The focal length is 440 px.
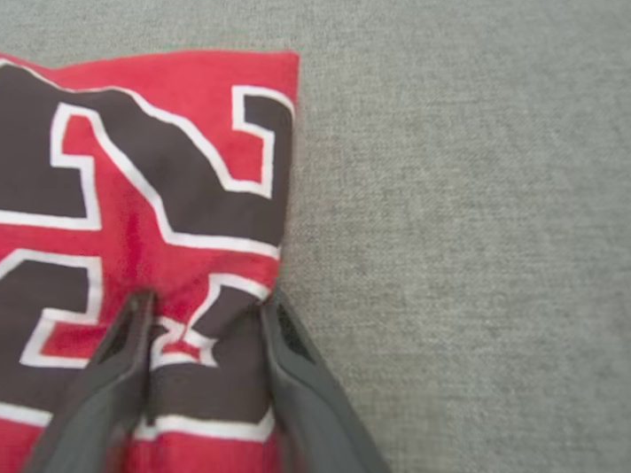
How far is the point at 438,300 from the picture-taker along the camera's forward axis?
0.10m

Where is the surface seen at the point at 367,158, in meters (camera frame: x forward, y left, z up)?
(0.121, -0.013, 0.020)

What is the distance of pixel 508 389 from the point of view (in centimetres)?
9.0

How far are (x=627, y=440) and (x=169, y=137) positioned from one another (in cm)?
10.8

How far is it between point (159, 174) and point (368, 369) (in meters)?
0.06

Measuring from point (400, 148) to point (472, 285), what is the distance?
4.1cm

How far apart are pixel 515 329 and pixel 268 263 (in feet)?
0.17

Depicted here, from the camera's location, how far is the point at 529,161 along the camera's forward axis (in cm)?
11.9

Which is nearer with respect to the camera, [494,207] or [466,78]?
[494,207]

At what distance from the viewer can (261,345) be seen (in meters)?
0.09

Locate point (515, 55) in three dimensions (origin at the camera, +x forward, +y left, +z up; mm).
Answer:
(143, -55, 51)

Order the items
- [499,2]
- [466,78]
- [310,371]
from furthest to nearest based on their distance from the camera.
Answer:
[499,2], [466,78], [310,371]

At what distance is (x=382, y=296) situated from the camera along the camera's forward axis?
10.0 cm

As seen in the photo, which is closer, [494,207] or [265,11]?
[494,207]

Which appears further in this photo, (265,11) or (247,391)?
(265,11)

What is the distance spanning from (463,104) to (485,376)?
74 mm

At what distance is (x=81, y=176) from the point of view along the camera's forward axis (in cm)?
9.2

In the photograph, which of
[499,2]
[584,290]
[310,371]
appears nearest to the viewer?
[310,371]

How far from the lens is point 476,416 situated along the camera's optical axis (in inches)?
3.43

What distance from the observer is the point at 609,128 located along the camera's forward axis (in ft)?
0.41

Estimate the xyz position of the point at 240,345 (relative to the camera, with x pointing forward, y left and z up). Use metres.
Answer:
(0.088, 0.015, -0.022)

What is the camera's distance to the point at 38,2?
188mm
